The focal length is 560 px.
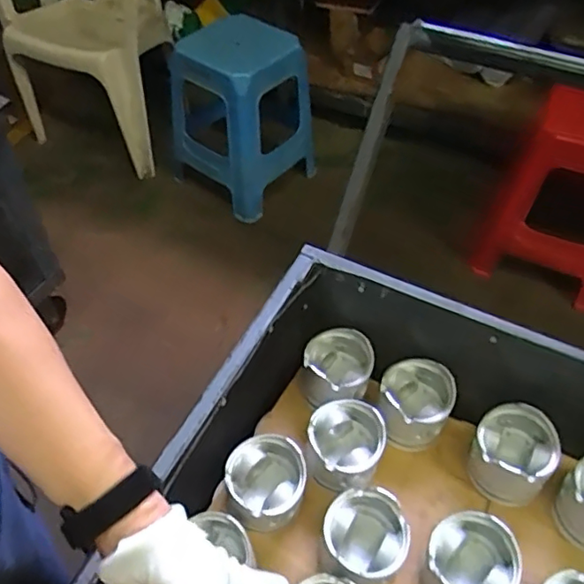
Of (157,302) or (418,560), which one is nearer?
(418,560)

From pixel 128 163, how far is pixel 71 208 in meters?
0.244

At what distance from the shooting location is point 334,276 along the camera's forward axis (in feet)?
2.385

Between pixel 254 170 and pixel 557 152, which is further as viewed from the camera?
pixel 254 170

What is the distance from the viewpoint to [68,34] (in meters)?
1.610

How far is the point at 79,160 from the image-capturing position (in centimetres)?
186.3

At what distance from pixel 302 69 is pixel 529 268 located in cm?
85.1

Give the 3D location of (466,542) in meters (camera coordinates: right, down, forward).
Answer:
(0.199, 0.287, 0.653)

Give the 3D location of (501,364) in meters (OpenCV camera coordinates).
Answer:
(0.261, 0.090, 0.709)

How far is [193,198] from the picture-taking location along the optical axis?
5.798ft

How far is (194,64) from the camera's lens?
1459 mm

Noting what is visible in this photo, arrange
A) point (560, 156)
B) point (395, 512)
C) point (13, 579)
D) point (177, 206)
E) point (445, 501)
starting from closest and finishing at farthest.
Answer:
point (13, 579) → point (395, 512) → point (445, 501) → point (560, 156) → point (177, 206)

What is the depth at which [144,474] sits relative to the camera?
393 millimetres

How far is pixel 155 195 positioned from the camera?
1.801m

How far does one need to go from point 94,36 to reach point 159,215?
547 millimetres

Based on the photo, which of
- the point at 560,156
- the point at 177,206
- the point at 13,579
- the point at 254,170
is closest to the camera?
the point at 13,579

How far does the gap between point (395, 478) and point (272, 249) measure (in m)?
0.975

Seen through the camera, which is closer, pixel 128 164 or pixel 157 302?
pixel 157 302

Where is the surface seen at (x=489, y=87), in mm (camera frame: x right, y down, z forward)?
(611, -632, 1741)

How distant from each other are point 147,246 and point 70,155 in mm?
497

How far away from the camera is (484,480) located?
27.99 inches

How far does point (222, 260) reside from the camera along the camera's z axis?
1.686m

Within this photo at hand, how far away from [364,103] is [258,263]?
65.6cm
